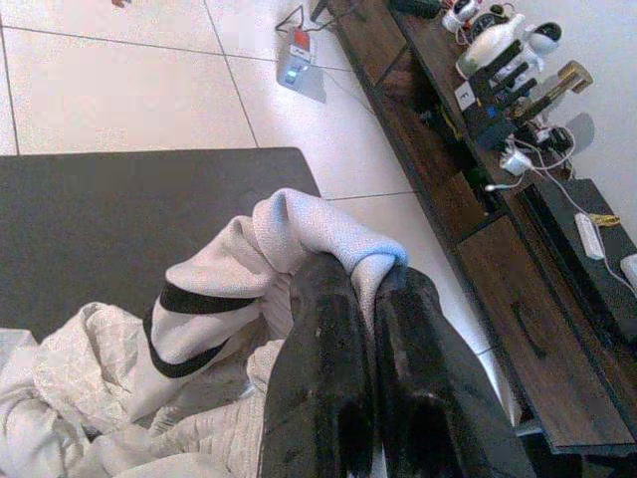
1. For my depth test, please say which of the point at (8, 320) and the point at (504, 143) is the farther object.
the point at (504, 143)
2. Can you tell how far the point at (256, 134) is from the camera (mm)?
1205 millimeters
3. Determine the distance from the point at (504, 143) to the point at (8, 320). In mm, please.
1119 millimeters
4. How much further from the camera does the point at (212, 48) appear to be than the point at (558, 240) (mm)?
299 millimeters
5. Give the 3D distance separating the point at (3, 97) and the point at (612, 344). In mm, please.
1507 millimeters
